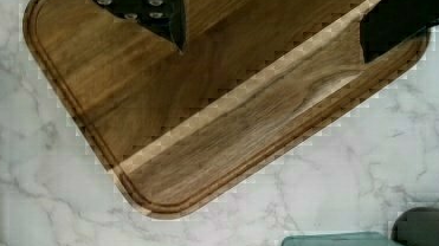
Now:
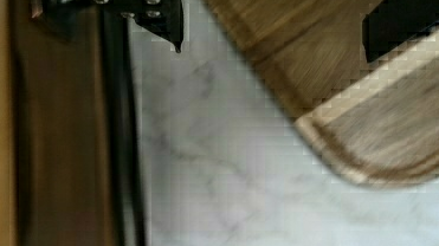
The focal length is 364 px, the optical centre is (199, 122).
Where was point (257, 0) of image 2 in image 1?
[85, 79]
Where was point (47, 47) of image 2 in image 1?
out of view
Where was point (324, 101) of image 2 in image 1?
[127, 157]
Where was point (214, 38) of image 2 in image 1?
[56, 104]
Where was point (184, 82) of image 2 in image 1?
[32, 137]
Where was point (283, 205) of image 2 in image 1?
[101, 230]
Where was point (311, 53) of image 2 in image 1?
[121, 122]
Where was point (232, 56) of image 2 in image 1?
[69, 118]
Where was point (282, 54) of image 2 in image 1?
[101, 122]
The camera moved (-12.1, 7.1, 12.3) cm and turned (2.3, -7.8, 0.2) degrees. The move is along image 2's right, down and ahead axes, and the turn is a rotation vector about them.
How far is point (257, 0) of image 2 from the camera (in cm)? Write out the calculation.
Match in image 1: (85, 79)
Lens distortion: small
Corrected for the turn = (85, 79) rotated by (-2.3, 7.8, -0.2) degrees = (138, 95)
Parallax in x = 138 - 257 = -119 px
Pixels from centre = 138 - 199 = -61 px
Depth = (focal length × move right - pixels from centre × move ahead) / parallax = (364 × (-12.1) - (-61) × 12.3) / (-119) = (-4404.4 - (-750.3)) / (-119) = -3654.1 / (-119) = 30.7 cm
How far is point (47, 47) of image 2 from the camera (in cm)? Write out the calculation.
Match in image 1: out of view, so can't triangulate
Estimated depth ≈ 26.2 cm
